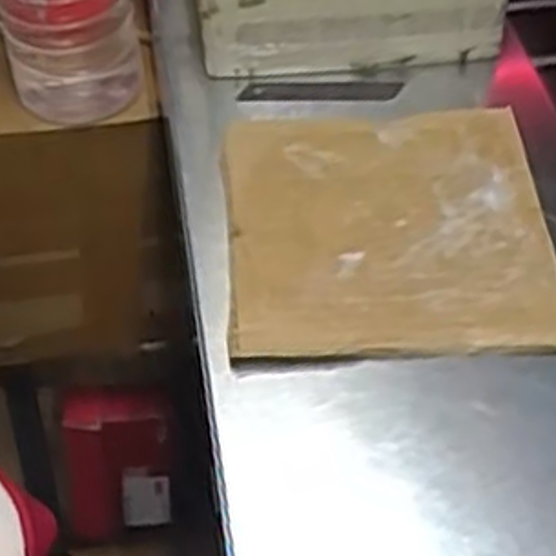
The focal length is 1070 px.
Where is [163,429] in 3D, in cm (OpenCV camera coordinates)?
(-11.7, 15.3, 113.8)

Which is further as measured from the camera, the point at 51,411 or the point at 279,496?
the point at 51,411

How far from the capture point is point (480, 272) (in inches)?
22.16

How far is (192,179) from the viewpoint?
0.625 m

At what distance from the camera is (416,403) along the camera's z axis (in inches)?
20.39

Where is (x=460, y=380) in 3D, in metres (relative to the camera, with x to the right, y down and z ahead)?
(0.088, 0.049, 0.525)

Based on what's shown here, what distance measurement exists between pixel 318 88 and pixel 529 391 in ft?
0.797

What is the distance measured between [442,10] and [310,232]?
0.610ft

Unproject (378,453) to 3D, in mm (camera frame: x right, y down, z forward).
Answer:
(46, 79, 502)

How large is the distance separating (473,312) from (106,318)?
1.617 feet

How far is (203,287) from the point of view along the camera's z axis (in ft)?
1.839

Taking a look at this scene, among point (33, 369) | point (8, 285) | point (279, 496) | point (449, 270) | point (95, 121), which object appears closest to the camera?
point (279, 496)

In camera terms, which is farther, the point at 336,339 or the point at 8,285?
the point at 8,285

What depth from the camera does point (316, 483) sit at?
0.496 meters

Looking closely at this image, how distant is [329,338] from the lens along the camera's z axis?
53.8cm

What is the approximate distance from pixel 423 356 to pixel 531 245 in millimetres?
94

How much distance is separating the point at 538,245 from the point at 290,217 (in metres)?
0.134

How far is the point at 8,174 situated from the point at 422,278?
1.226 ft

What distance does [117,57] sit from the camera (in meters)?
0.764

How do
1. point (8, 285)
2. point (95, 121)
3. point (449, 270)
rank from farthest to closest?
point (8, 285)
point (95, 121)
point (449, 270)

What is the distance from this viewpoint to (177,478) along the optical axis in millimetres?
1223

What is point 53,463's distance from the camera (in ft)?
3.828
